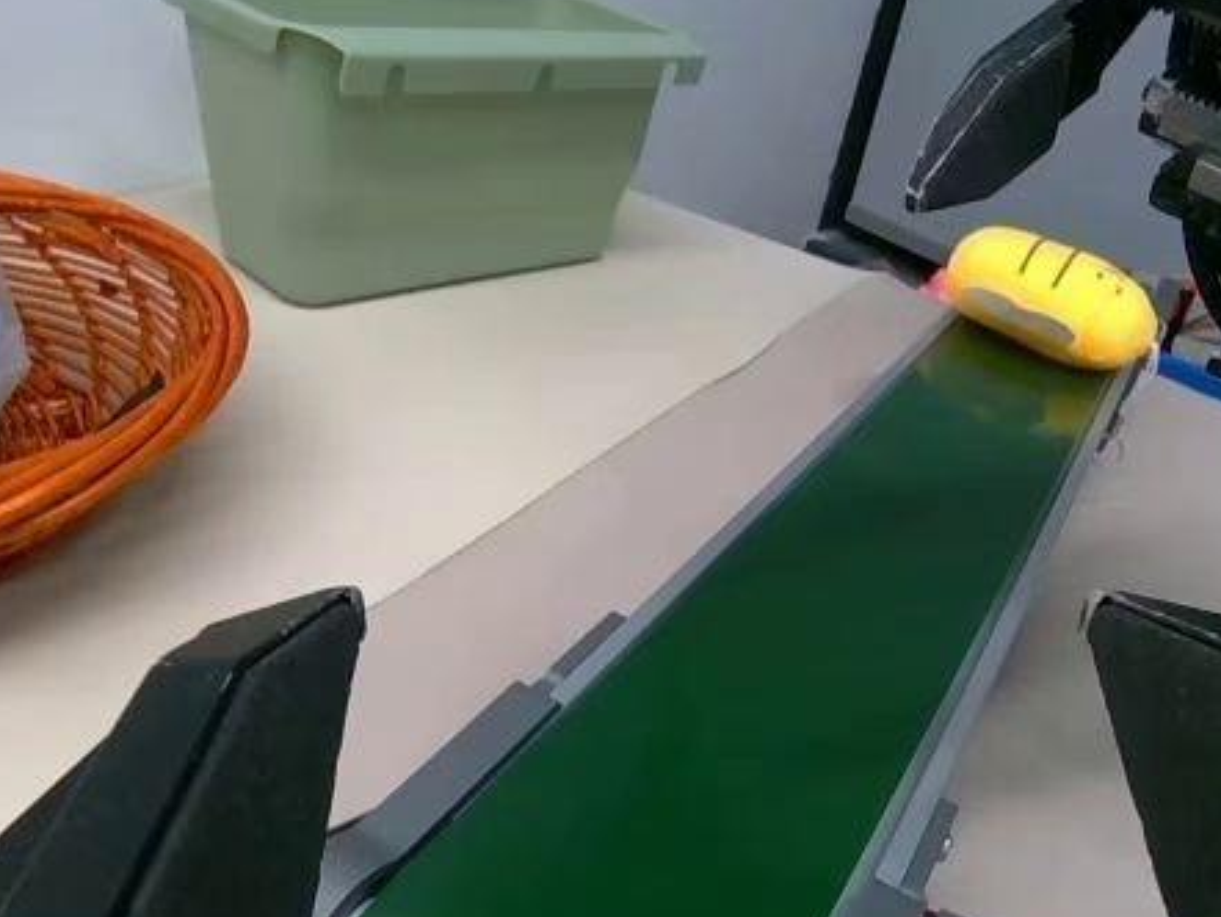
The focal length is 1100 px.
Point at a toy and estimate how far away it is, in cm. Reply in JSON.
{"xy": [1053, 296], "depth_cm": 48.4}
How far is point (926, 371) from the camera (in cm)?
47.0
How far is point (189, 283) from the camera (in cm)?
41.7
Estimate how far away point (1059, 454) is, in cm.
41.6
